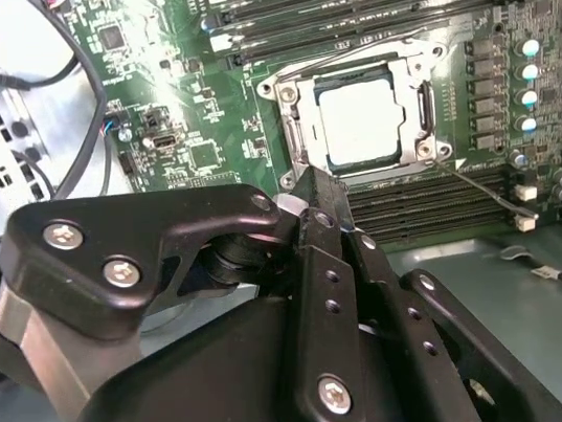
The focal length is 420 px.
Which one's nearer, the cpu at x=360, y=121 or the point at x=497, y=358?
the point at x=497, y=358

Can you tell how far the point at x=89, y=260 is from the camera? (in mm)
72 mm

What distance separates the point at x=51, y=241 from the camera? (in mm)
71 mm

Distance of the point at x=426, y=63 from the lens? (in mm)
219 mm

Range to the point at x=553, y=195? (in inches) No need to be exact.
10 in

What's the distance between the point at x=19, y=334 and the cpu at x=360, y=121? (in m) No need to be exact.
0.20 m

